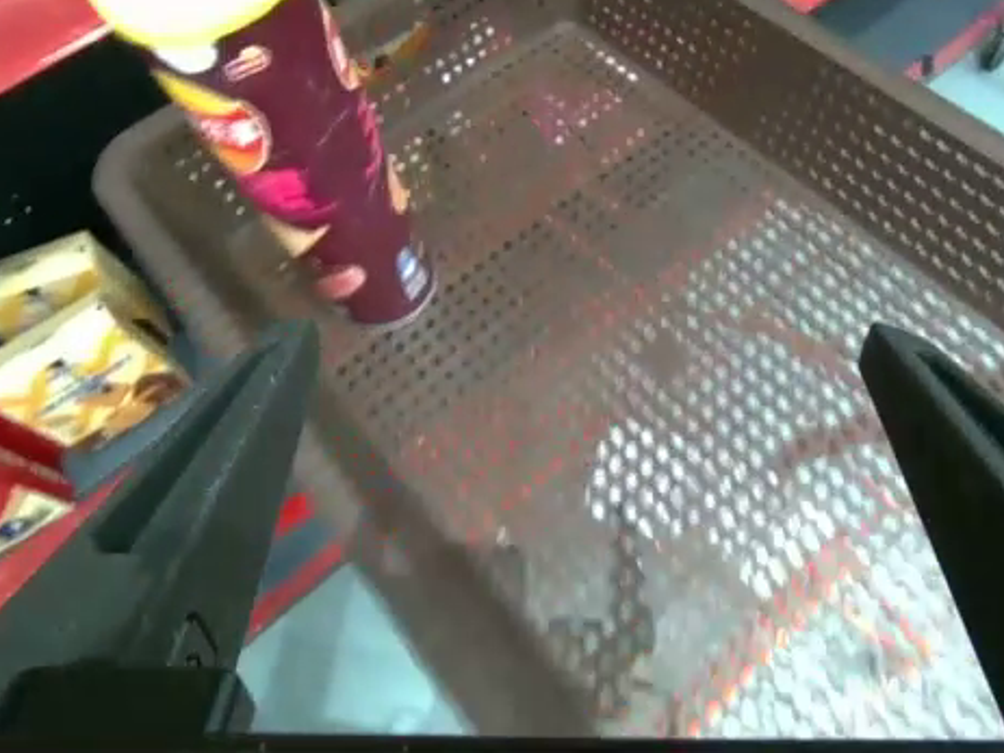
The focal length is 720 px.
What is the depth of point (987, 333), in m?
0.40
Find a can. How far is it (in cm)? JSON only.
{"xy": [300, 168], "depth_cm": 29.5}
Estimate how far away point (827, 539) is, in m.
0.36
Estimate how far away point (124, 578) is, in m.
0.07
